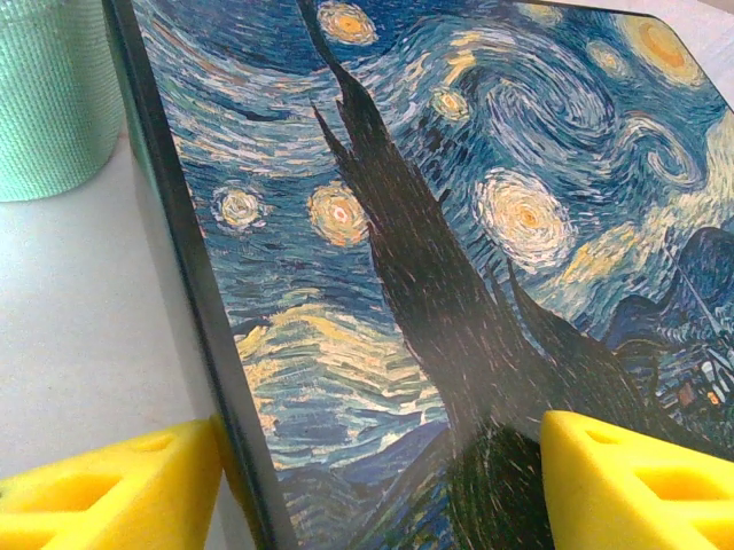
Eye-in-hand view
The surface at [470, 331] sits ninety-eight millimetres from the camera.
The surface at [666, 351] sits one hundred eighteen millimetres from the camera.
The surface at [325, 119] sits one hundred nine millimetres from the camera.
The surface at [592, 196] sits one hundred thirty-three millimetres from the camera.
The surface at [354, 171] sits one hundred five millimetres from the camera.
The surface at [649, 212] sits one hundred forty millimetres from the camera.
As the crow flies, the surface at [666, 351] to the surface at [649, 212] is forty-six millimetres.
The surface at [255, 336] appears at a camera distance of eighty-two millimetres.
